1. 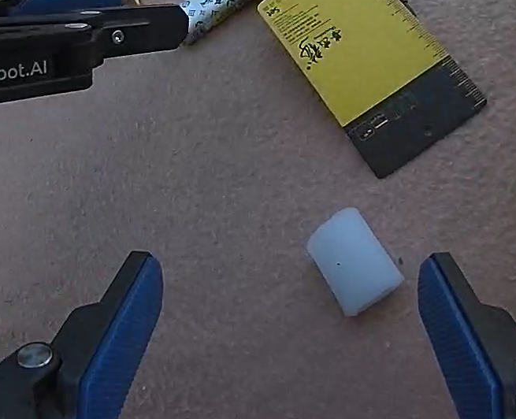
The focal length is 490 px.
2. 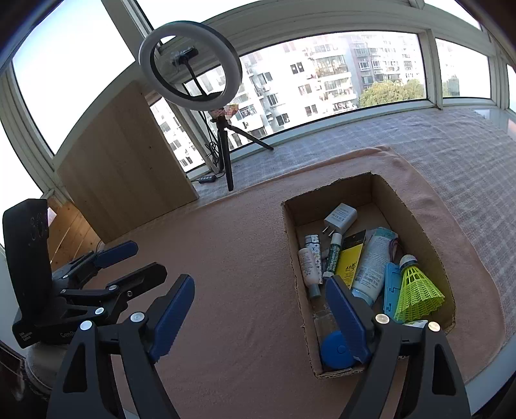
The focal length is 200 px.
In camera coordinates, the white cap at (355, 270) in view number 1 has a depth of 5.9 inches.
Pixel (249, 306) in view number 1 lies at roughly 6.8 inches from the camera.
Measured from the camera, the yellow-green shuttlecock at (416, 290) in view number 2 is 6.0 inches away.
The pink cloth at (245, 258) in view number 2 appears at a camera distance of 14.0 inches.
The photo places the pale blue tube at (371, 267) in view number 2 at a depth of 8.6 inches.
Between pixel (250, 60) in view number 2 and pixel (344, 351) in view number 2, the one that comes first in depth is pixel (344, 351) in view number 2.
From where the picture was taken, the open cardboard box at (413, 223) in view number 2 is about 7.9 inches away.
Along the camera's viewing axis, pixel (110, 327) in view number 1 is 3.6 inches out.
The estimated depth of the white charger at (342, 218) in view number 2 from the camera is 11.4 inches.
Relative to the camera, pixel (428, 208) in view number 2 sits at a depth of 10.0 inches.
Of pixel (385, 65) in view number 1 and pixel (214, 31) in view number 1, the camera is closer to pixel (385, 65) in view number 1.
